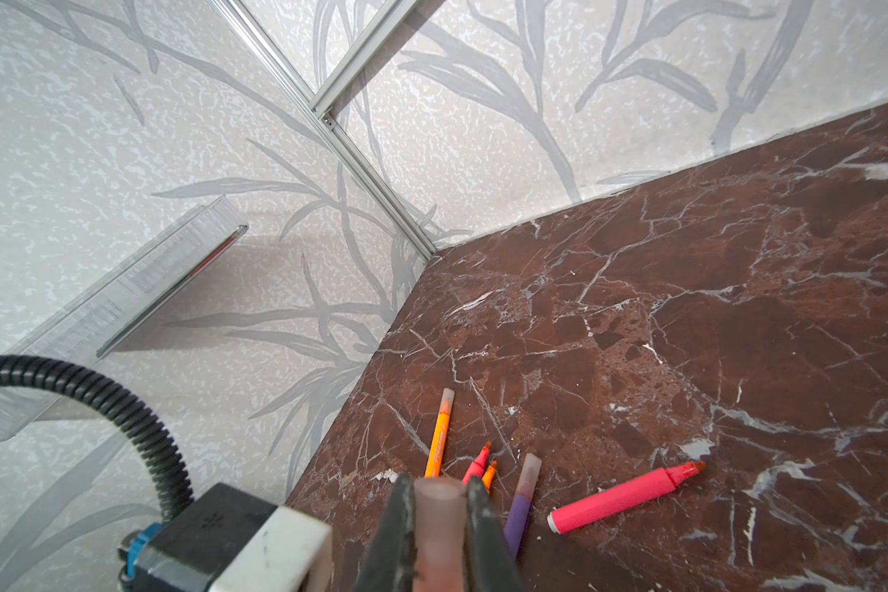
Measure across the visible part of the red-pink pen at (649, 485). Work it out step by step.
Real size ≈ 12.3 cm
Endpoints: (549, 525), (705, 464)
Size in pixels = √((705 − 549)² + (525 − 464)²) = 168 px
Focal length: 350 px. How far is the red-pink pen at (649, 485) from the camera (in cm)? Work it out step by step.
Depth = focal length × real size / size in pixels = 350 × 12.3 / 168 = 25.6 cm
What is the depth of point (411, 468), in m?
0.435
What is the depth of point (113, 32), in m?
0.539
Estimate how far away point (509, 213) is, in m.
0.704
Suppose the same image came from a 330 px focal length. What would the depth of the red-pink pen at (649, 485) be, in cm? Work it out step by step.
Depth = focal length × real size / size in pixels = 330 × 12.3 / 168 = 24.2 cm
